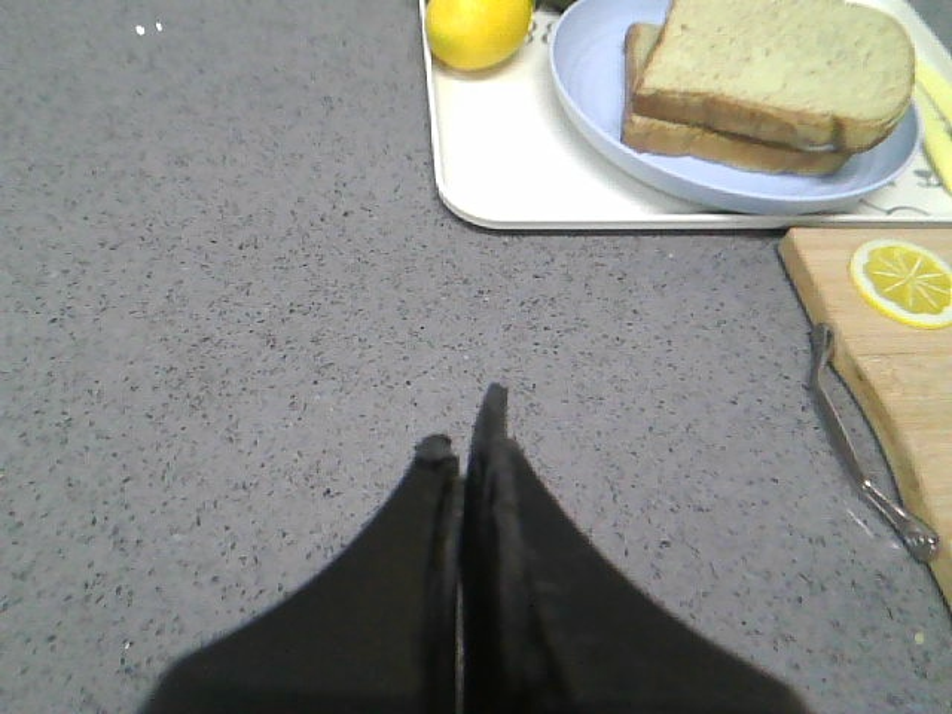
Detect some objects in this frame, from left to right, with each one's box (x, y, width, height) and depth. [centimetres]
white tray: [422, 0, 530, 231], 43.5 cm
light blue plate: [550, 0, 371, 216], 50.4 cm
sandwich: [622, 0, 293, 174], 40.4 cm
wooden cutting board: [779, 229, 173, 375], 34.1 cm
metal double-ended scoop: [811, 323, 129, 239], 29.7 cm
lemon slice: [849, 239, 103, 90], 37.4 cm

